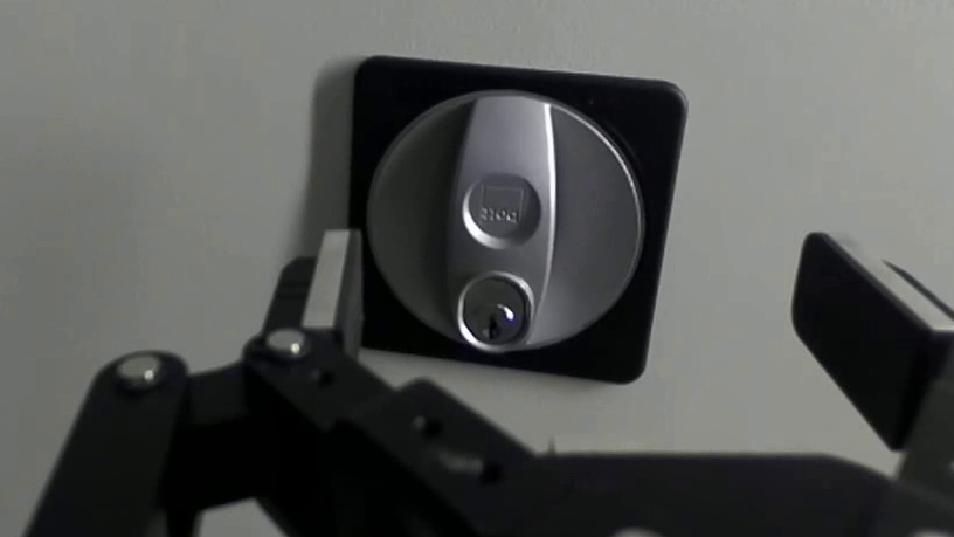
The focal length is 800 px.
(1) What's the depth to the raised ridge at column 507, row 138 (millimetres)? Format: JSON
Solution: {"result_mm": 218}
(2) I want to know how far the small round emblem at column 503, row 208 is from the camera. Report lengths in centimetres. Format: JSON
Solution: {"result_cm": 21.9}
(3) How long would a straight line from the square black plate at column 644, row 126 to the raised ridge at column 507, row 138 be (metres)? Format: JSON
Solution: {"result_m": 0.038}
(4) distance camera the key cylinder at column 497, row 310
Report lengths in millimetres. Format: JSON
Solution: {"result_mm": 223}
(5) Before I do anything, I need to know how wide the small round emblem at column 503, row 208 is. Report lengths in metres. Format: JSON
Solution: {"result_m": 0.019}
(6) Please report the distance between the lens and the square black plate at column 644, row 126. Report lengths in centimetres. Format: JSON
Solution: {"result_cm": 21.8}
